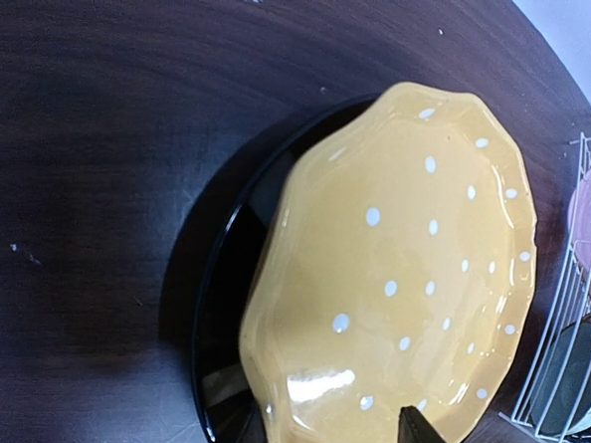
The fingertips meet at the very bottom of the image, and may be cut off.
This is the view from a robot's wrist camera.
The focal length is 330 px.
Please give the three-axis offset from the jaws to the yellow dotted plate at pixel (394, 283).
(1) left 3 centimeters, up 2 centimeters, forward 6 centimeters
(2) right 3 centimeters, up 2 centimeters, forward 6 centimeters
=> (2)
